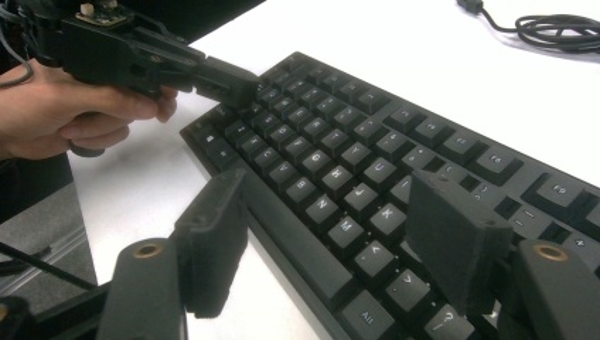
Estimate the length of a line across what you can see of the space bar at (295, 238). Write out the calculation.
True size ≈ 1.6 cm
Edge pixels: (282, 250), (306, 228)
Size in the image = sqrt((306 - 282)^2 + (250 - 228)^2) = 33 px
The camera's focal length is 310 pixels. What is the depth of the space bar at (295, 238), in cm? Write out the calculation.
Depth = focal length * true size / size in the image = 310 * 1.6 / 33 = 15.0 cm
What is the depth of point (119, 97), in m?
0.202
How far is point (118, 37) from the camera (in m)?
0.178
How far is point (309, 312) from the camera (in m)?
0.150
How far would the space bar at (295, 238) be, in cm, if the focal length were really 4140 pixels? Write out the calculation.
Depth = focal length * true size / size in the image = 4140 * 1.6 / 33 = 200.7 cm
